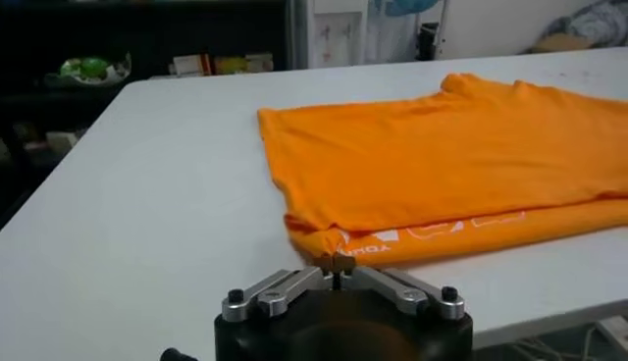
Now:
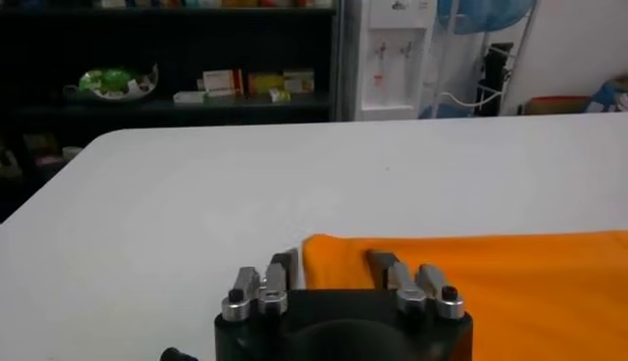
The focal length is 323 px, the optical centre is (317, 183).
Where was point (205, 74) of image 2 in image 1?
[175, 59]
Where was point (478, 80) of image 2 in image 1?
[414, 56]
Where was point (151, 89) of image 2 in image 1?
[126, 75]
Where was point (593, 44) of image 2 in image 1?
[505, 23]
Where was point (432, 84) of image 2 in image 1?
[373, 60]
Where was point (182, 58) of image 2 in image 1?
[151, 46]
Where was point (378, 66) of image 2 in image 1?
[325, 45]
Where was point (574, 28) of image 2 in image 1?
[489, 10]
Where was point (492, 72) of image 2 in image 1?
[424, 48]
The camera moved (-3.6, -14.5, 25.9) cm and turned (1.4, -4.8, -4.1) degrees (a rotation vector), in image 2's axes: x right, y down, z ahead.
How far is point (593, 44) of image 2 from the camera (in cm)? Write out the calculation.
Match in image 1: (505, 23)
Lens distortion: small
With the camera's turn undone = (505, 23) rotated by (-1.4, 4.8, 4.1) degrees = (552, 39)
Disparity in x = 552 − 593 = -41 px
Pixels from centre = 552 − 317 = 235 px
Depth = (focal length × move right − pixels from centre × move ahead) ÷ disparity = (323 × (-3.6) − 235 × 25.9) ÷ (-41) = (-1162.8 − 6086.5) ÷ (-41) = -7249.3 ÷ (-41) = 176.8 cm
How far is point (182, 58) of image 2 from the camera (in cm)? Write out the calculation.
Match in image 1: (151, 46)
Lens distortion: small
With the camera's turn undone = (151, 46) rotated by (-1.4, 4.8, 4.1) degrees = (195, 50)
Disparity in x = 195 − 182 = 13 px
Pixels from centre = 195 − 317 = -122 px
Depth = (focal length × move right − pixels from centre × move ahead) ÷ disparity = (323 × (-3.6) − (-122) × 25.9) ÷ 13 = (-1162.8 − (-3159.8)) ÷ 13 = 1997 ÷ 13 = 153.6 cm
